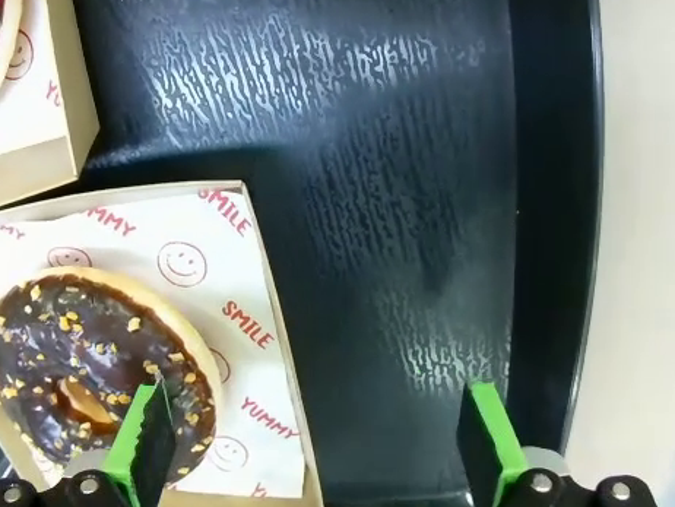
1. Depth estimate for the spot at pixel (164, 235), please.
The depth is 15.7 centimeters.
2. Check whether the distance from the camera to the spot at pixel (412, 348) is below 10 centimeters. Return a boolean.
false
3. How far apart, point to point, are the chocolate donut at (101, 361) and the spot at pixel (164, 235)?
About 4.6 centimeters, straight-line.
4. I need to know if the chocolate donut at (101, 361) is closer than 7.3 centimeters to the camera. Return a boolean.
false
